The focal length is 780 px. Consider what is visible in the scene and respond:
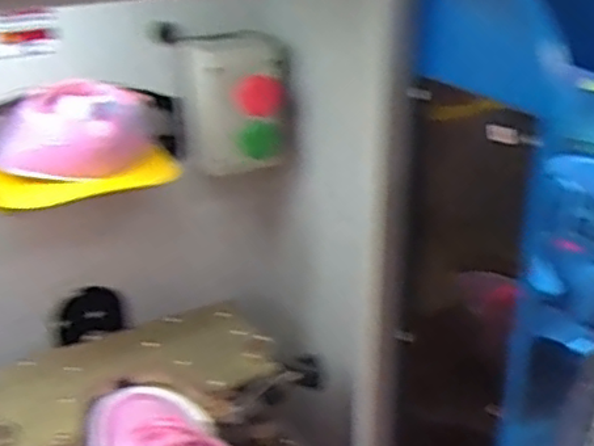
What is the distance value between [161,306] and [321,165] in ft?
0.847

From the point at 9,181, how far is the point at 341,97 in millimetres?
312

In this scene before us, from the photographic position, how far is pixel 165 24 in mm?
744

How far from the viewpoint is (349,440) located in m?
0.827

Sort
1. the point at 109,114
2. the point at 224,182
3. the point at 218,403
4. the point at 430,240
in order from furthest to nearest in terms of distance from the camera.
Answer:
the point at 430,240 → the point at 224,182 → the point at 218,403 → the point at 109,114

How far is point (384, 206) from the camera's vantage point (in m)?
0.681

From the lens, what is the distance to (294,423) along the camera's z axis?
2.629 ft

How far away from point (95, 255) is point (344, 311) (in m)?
0.291

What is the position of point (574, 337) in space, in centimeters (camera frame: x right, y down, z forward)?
(33.6, 13.9, 92.2)

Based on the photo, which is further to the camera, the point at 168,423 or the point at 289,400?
the point at 289,400

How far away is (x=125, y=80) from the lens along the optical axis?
0.795 metres

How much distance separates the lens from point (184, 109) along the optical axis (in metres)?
0.801

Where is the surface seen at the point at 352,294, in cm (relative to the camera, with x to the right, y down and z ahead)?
(6.4, 8.3, 90.1)

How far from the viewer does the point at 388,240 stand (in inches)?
27.93

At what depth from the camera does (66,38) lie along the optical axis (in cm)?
73.0

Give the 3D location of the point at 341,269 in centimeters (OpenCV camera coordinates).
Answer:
(5.1, 5.4, 89.4)

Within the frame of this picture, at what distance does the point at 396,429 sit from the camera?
843 millimetres

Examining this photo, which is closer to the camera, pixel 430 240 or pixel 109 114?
pixel 109 114

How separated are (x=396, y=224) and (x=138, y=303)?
35.0 centimetres

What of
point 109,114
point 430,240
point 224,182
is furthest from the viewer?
point 430,240

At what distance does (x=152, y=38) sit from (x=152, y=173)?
0.480 feet

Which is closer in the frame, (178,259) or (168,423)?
(168,423)

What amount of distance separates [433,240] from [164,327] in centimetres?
38.3
